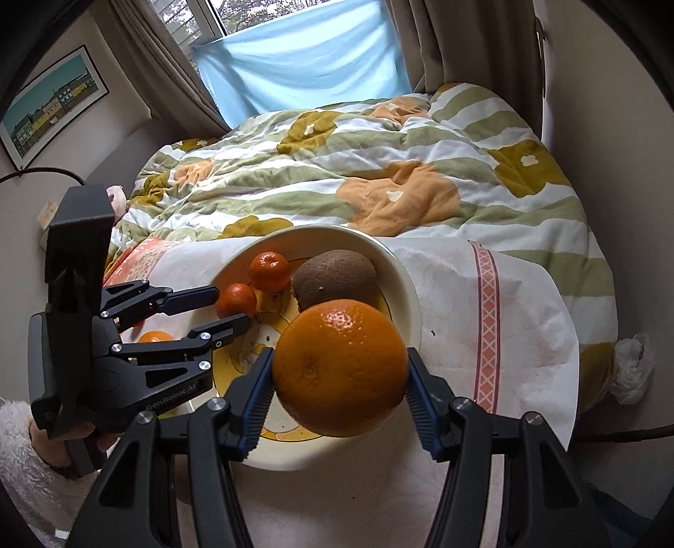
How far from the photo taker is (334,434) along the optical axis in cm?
9.0

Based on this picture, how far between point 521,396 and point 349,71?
1426 millimetres

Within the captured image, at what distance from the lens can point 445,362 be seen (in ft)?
0.54

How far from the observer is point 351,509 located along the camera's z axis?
0.13 meters

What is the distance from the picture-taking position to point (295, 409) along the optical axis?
0.298 feet

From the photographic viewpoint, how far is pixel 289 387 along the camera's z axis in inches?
3.59

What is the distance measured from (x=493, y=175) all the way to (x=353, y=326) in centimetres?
56.7

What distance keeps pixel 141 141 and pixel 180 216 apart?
86.0 cm

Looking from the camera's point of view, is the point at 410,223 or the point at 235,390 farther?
the point at 410,223

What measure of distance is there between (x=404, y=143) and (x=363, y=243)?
53.9 cm

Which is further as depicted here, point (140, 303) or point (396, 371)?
point (140, 303)

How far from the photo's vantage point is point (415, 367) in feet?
0.31

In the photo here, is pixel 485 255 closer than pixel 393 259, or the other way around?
pixel 393 259

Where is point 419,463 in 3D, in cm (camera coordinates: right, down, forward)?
(5.3, 11.4, 13.4)

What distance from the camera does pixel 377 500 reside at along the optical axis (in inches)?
4.94

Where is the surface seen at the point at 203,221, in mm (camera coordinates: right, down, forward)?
(-443, -220, 753)

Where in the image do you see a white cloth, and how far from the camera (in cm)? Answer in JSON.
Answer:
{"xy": [518, 337], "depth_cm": 15.0}

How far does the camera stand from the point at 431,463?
0.430 feet
